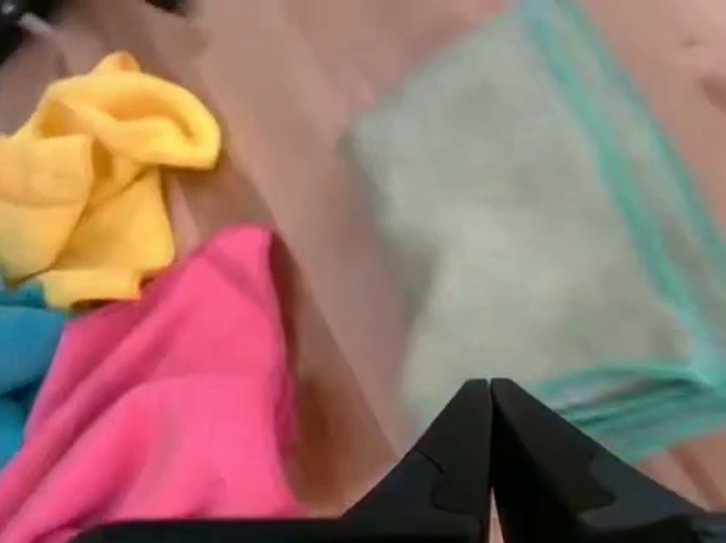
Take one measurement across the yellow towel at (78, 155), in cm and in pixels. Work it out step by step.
Real size ≈ 15.3 cm
Edge pixels: (23, 280), (124, 53)
Size in the image = √((124 − 23)² + (280 − 53)²) = 248 px
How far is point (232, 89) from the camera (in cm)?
31.3
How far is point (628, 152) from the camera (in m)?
0.213
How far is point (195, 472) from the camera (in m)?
0.218
